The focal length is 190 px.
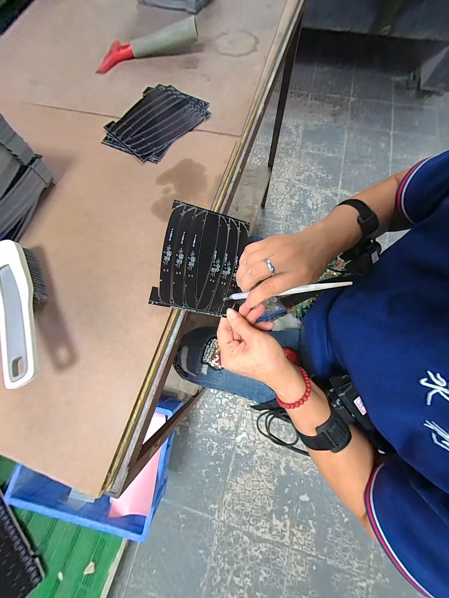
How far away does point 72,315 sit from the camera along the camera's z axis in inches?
10.06

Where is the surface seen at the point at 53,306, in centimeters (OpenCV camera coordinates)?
(-23.1, 1.0, 25.9)

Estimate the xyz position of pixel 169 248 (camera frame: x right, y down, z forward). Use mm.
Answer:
(-77, -70, 265)

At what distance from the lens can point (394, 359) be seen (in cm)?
18.5

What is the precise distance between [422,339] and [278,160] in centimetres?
143.2

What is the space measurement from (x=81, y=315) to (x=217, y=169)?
305 millimetres

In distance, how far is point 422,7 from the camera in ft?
2.866

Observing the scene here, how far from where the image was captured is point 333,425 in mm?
234

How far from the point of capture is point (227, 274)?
0.280 meters

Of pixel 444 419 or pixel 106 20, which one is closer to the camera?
pixel 444 419

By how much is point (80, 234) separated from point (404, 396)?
44.0 cm

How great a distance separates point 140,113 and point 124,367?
0.454 meters

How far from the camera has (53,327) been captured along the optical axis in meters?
0.249

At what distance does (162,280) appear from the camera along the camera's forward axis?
9.97 inches

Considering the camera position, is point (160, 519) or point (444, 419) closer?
point (444, 419)

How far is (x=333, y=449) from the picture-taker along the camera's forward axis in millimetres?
234

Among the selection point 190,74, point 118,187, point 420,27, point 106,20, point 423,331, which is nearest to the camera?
point 423,331

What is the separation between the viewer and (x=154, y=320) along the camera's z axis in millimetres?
249

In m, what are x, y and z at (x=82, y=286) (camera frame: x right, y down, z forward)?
(-0.199, -0.018, 0.268)

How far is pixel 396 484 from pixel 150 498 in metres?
0.721

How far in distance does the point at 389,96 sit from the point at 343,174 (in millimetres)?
646

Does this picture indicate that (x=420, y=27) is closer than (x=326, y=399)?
No

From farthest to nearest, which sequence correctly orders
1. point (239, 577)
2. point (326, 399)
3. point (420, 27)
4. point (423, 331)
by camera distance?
point (420, 27)
point (239, 577)
point (326, 399)
point (423, 331)
